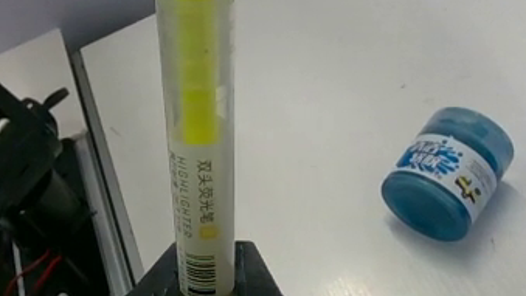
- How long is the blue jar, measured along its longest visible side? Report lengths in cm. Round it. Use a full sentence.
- In the real world, the longest dimension of the blue jar is about 9 centimetres.
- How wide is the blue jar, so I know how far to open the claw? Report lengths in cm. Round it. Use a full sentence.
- A grasp on the blue jar requires a jaw opening of about 6 centimetres.
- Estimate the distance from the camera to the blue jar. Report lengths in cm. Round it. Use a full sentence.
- As far as I can tell, the blue jar is 38 centimetres from the camera.
